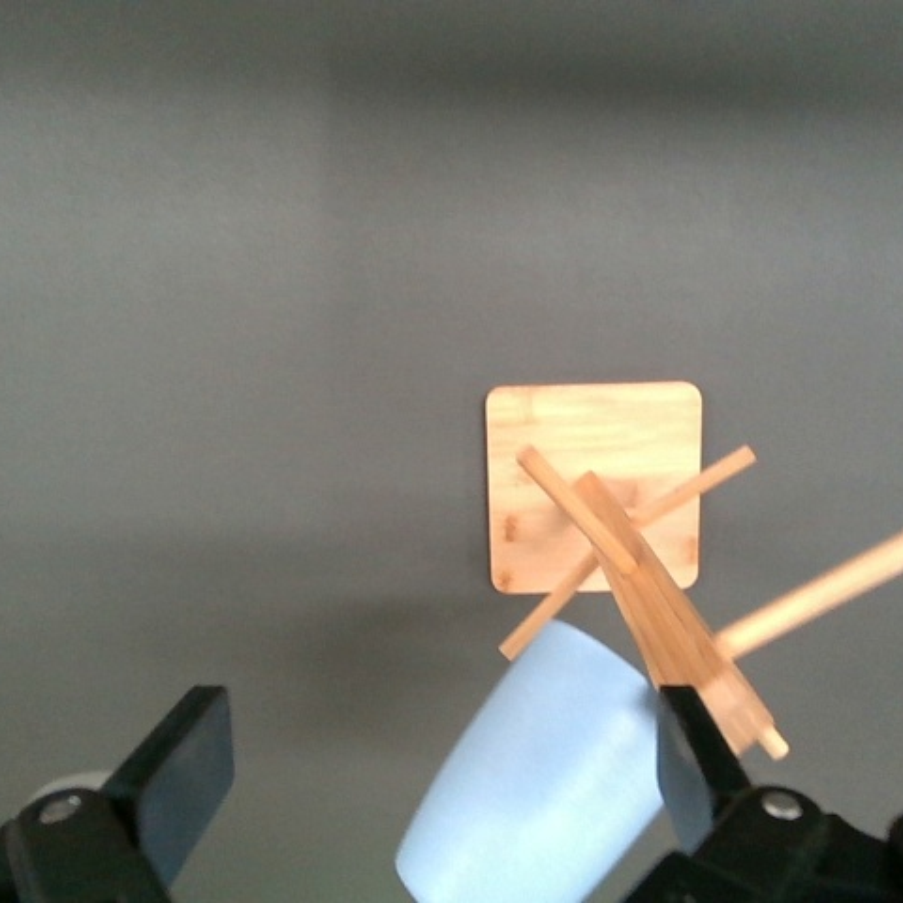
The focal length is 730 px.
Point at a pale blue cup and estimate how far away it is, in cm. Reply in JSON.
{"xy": [544, 791], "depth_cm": 24.9}
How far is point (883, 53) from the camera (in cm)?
52.2
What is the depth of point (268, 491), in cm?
56.9
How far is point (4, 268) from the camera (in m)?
0.544
